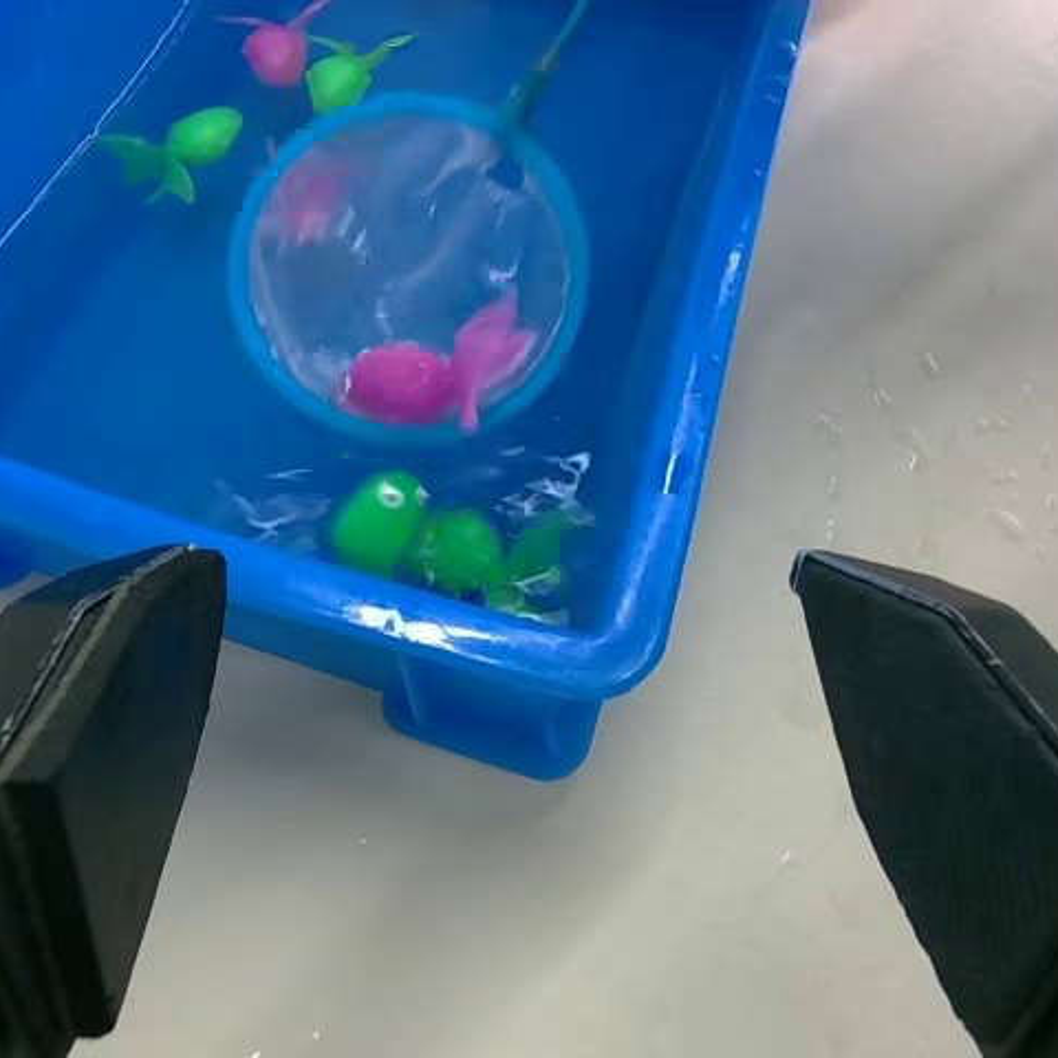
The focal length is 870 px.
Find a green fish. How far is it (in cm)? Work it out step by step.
Pixel: (380, 519)
Endpoints: (344, 504), (415, 535)
Size in pixels = √((415 - 344)² + (535 - 504)²) = 77 px
Actual size ≈ 1.7 cm
Depth = focal length · actual size / size in pixels = 870 · 1.7 / 77 = 19.2 cm
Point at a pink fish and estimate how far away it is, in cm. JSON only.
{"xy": [426, 375], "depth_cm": 18.8}
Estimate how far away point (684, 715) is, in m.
0.196
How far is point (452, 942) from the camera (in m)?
0.176
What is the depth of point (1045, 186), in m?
0.283
